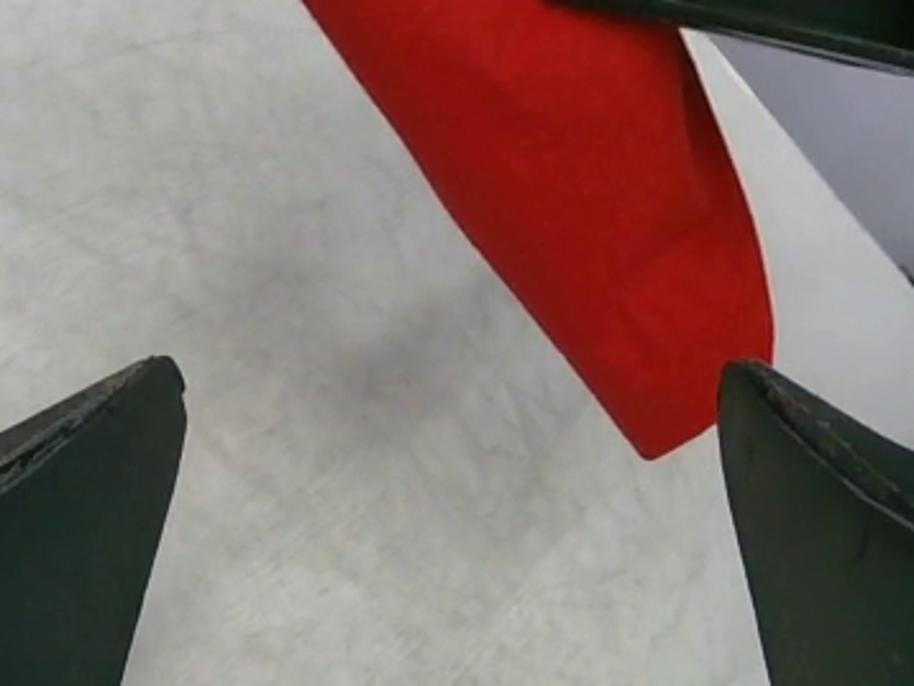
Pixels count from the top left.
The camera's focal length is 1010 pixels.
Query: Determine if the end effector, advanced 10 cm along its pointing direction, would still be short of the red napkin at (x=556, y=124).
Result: no
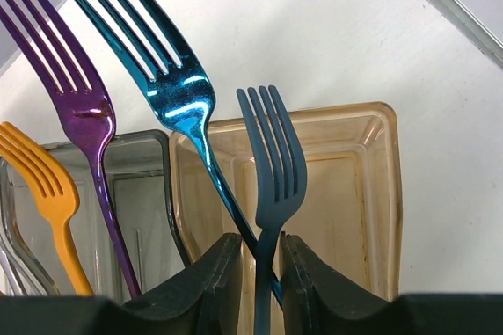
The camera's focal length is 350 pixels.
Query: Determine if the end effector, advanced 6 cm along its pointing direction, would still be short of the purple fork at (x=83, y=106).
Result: no
